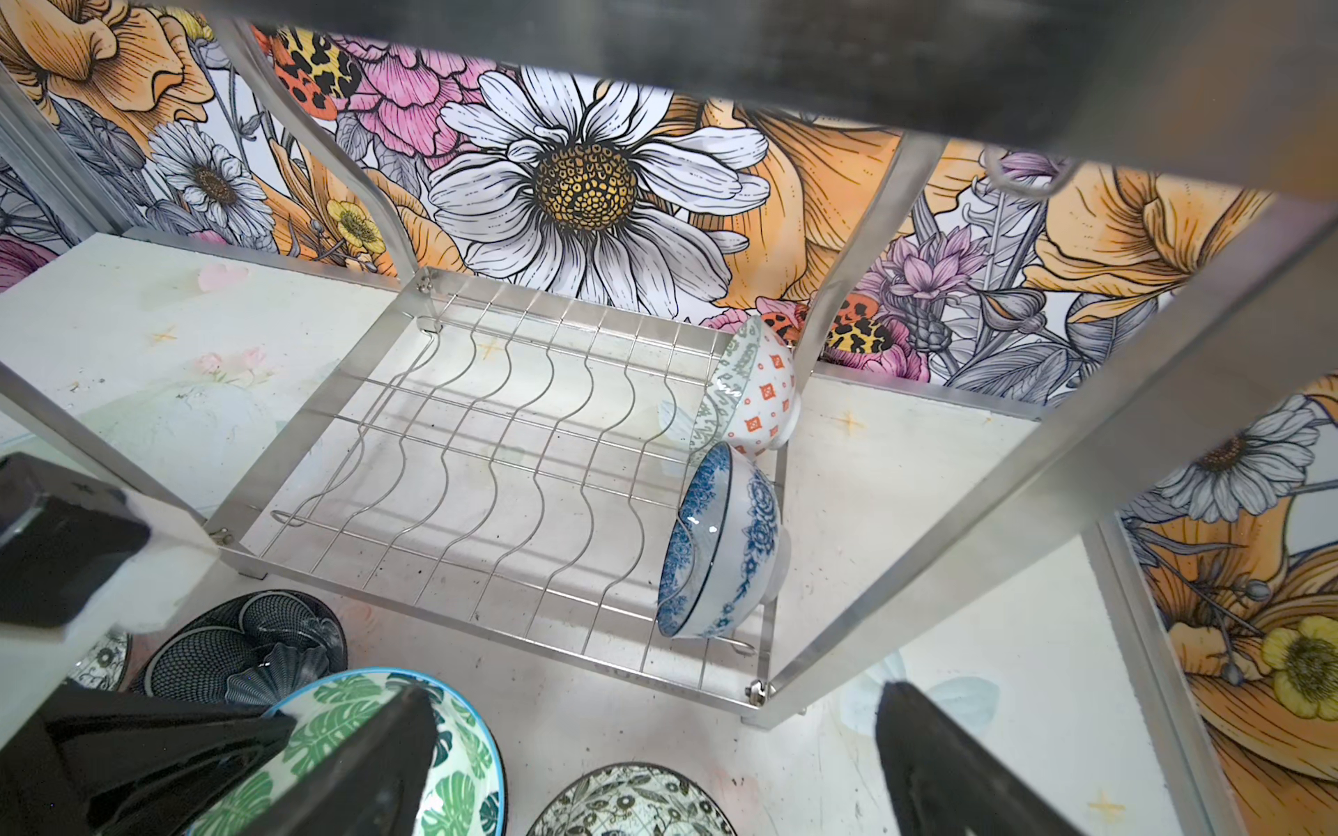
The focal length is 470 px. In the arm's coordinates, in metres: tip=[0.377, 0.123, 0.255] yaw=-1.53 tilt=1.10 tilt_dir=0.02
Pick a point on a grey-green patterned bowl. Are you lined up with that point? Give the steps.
Grey-green patterned bowl: at (629, 799)
Where the gripper would land if it went straight down: (634, 772)
Error right in the image ≈ -0.002 m
Error up in the image ≈ -0.010 m
Image right, in the arm's axes = (cos(yaw), sin(yaw)) = (cos(-1.53), sin(-1.53)) = (0.041, -0.999)
Image up, in the arm's axes = (-sin(yaw), cos(yaw)) = (0.999, 0.041)
Move = error right · image right + error up · image up = -0.002 · (0.041, -0.999) + (-0.010) · (0.999, 0.041) = (-0.010, 0.002) m
Goal = tip + move = (0.377, 0.123) + (-0.010, 0.002) = (0.367, 0.125) m
Length of the move = √((-0.010)² + 0.002²) = 0.010 m
Lined up (within 0.02 m)? 0.010 < 0.02, so yes
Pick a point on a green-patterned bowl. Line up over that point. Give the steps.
Green-patterned bowl: at (462, 808)
Where the gripper would land if it went straight down: (634, 772)
Error right in the image ≈ -0.085 m
Error up in the image ≈ -0.013 m
Image right, in the arm's axes = (cos(yaw), sin(yaw)) = (cos(-1.53), sin(-1.53)) = (0.041, -0.999)
Image up, in the arm's axes = (-sin(yaw), cos(yaw)) = (0.999, 0.041)
Move = error right · image right + error up · image up = -0.085 · (0.041, -0.999) + (-0.013) · (0.999, 0.041) = (-0.016, 0.084) m
Goal = tip + move = (0.377, 0.123) + (-0.016, 0.084) = (0.361, 0.207) m
Length of the move = √((-0.016)² + 0.084²) = 0.086 m
Already lined up (within 0.02 m)? 0.086 ≥ 0.02, so no
